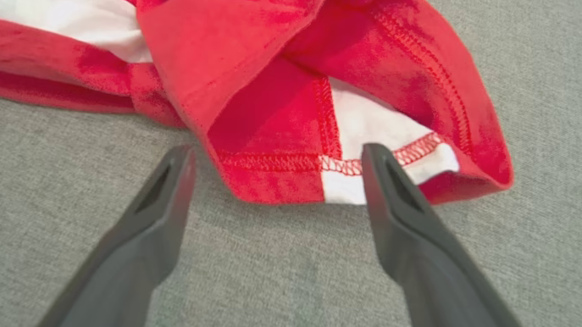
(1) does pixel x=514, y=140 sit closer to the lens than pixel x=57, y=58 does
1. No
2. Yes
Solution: 1. No
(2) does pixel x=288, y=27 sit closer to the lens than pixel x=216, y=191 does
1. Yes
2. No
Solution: 1. Yes
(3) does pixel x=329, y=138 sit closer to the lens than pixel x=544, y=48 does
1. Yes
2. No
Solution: 1. Yes
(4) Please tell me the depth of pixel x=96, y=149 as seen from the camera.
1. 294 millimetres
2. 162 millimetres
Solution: 2. 162 millimetres
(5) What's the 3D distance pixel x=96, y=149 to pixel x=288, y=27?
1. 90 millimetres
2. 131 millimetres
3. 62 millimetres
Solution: 1. 90 millimetres
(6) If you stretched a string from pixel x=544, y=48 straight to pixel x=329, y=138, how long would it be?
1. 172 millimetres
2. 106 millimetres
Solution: 1. 172 millimetres
